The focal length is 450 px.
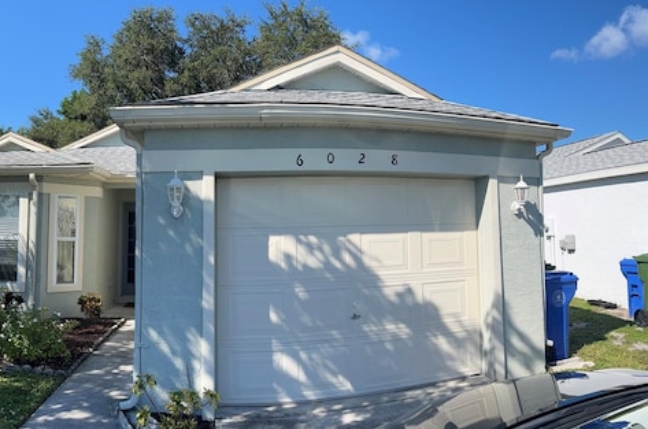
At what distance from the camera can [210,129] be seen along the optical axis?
4.95 metres

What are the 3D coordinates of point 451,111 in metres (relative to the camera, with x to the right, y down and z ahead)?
(1.74, -1.42, 6.31)

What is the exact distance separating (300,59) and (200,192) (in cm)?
409

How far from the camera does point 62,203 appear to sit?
932 cm

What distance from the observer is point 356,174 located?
540 centimetres

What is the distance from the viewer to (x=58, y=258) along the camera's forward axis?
9.21 m

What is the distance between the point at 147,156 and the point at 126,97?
2488 centimetres

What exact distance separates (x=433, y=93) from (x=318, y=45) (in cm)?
2001

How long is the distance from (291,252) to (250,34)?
26.6m

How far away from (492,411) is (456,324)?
3749 millimetres

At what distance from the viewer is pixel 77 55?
27.2 metres

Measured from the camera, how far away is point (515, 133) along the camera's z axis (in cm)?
607

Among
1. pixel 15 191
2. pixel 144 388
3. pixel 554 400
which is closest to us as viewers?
pixel 554 400

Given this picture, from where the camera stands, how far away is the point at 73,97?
30.2 meters

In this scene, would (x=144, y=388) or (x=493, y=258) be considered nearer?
(x=144, y=388)

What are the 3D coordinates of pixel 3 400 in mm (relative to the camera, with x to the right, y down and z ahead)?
(-3639, 2110, 4939)

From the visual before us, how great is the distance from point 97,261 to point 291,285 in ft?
22.3

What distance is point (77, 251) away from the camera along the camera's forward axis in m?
9.52

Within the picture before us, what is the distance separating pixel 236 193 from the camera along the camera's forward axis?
5156mm

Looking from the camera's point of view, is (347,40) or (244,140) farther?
(347,40)

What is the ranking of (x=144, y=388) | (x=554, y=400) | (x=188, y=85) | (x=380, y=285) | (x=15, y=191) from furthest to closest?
(x=188, y=85) → (x=15, y=191) → (x=380, y=285) → (x=144, y=388) → (x=554, y=400)

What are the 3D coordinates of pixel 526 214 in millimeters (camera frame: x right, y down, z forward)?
(2720, -6, 6265)

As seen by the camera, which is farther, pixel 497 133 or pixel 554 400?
pixel 497 133
